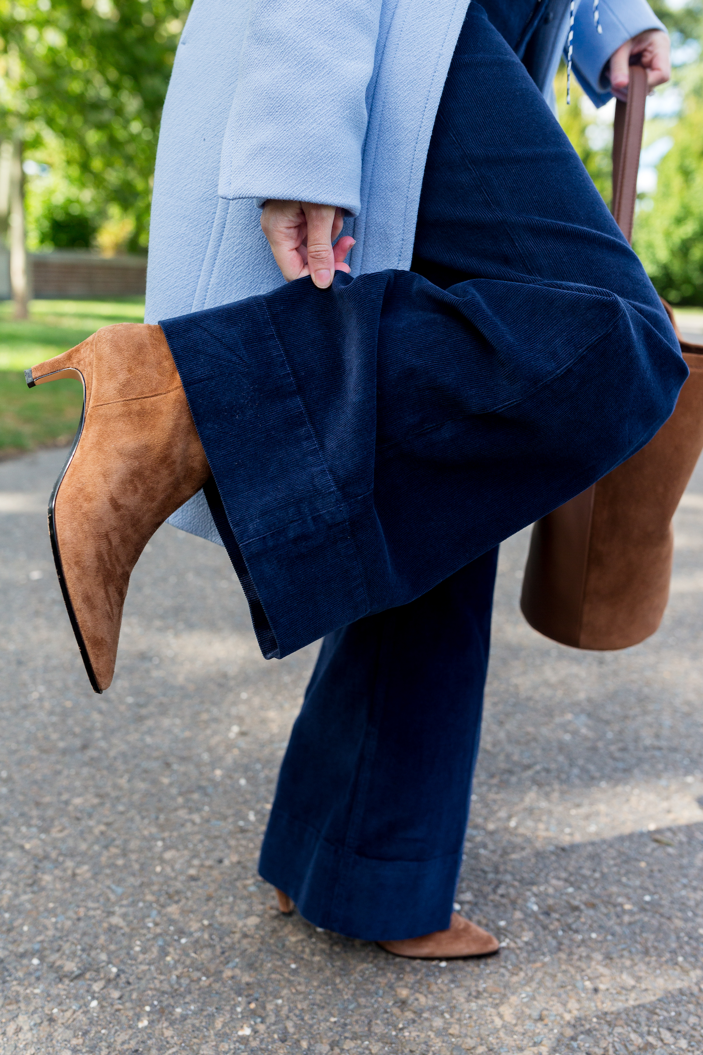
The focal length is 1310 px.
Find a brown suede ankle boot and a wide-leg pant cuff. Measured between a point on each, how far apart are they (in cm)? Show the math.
Brown suede ankle boot: at (117, 475), depth ≈ 85.1 cm
Wide-leg pant cuff: at (268, 478), depth ≈ 85.2 cm
Difference in the image plane ≈ 9.8 cm
Depth difference = 85.2 − 85.1 = 0.1 cm
Distance = √(difference in the image plane² + depth difference²) = √(9.8² + 0.1²) = 9.8 cm
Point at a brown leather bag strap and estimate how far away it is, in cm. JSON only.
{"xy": [627, 150], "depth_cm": 113.2}
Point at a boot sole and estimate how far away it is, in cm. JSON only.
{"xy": [53, 516], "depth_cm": 84.3}
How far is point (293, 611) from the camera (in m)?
0.852
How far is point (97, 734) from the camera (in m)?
1.438
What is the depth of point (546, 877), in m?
1.205
